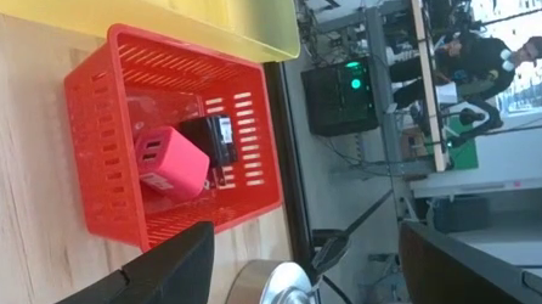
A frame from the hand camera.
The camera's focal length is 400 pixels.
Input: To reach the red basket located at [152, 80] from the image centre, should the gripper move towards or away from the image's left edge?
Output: Towards.
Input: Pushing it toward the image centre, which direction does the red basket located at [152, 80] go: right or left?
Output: Right.
